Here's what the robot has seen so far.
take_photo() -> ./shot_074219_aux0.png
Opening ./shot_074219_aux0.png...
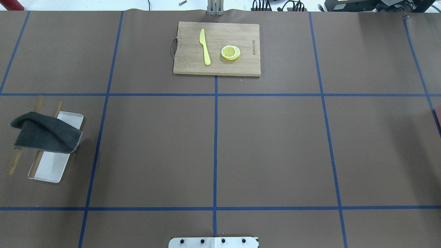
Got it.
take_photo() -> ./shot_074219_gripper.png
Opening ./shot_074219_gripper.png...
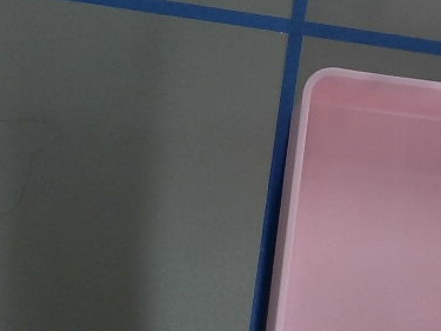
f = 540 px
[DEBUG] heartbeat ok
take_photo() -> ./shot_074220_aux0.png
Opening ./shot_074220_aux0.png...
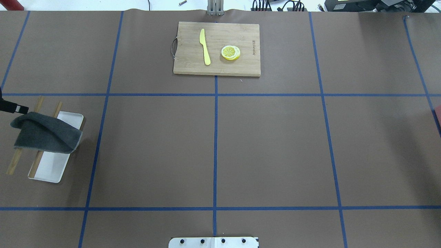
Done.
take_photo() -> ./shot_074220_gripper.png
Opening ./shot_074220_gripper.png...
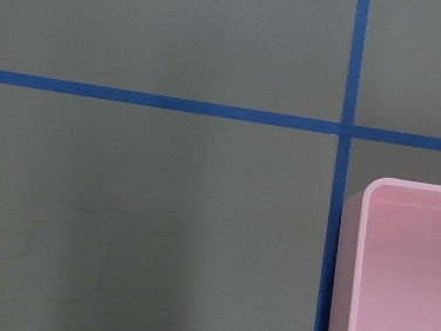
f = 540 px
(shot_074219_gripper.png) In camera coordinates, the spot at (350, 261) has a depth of 38.8 centimetres.
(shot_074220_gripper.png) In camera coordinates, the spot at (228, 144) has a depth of 43.4 centimetres.
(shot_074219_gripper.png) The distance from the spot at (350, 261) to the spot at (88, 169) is 19.5 centimetres.
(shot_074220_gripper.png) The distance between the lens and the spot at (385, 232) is 42.5 centimetres.
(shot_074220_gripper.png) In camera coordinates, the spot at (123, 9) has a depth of 44.1 centimetres.
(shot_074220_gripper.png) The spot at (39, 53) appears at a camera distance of 44.1 centimetres.
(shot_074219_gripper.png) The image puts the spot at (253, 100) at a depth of 38.3 centimetres.
